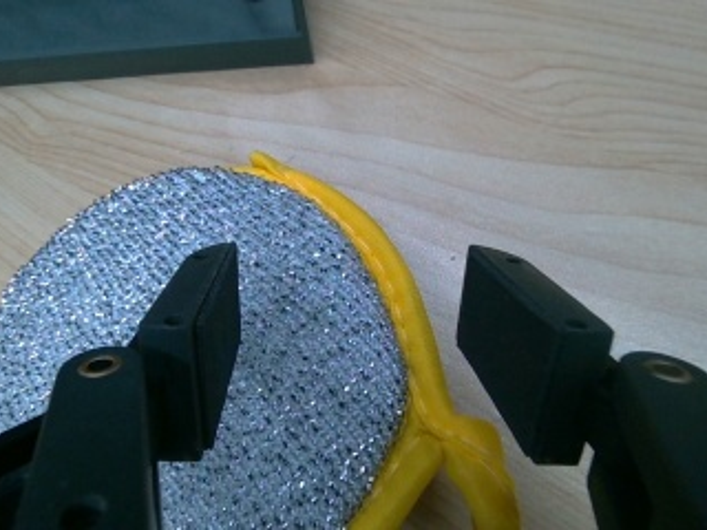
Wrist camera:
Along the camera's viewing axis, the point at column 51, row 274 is 12.1 centimetres out.
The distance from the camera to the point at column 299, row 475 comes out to 10.0 centimetres.
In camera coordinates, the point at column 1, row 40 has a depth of 17.8 centimetres.
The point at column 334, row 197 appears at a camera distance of 13.4 centimetres.
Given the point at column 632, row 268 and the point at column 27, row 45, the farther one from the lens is the point at column 27, row 45.
